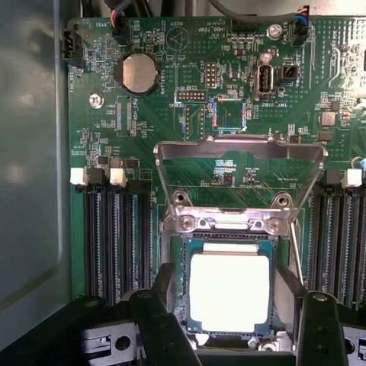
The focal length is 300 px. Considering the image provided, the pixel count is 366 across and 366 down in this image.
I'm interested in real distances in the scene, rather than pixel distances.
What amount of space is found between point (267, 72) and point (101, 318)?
0.413 feet

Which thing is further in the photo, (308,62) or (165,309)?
(308,62)

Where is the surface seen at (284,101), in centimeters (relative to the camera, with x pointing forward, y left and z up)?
(15.4, -5.3, 4.3)

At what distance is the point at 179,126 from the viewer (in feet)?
0.531

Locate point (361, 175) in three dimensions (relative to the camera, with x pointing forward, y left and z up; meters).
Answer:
(0.136, -0.084, 0.003)

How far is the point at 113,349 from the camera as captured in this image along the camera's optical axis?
0.096 metres

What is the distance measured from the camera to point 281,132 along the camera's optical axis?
156 millimetres

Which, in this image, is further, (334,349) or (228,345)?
(228,345)

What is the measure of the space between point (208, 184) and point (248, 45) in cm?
7.6

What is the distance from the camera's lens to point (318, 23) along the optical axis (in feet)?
0.490

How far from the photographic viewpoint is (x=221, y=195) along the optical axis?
16.2 centimetres

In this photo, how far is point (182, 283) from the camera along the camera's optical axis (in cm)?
16.5

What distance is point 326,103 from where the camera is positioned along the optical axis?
152mm

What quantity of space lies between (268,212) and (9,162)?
4.82 inches

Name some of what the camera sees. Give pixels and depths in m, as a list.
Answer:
- green circuit board (162, 123): 0.163 m

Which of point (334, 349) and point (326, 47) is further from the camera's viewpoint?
point (326, 47)

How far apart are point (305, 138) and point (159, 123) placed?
0.255 feet

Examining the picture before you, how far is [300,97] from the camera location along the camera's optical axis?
0.502ft
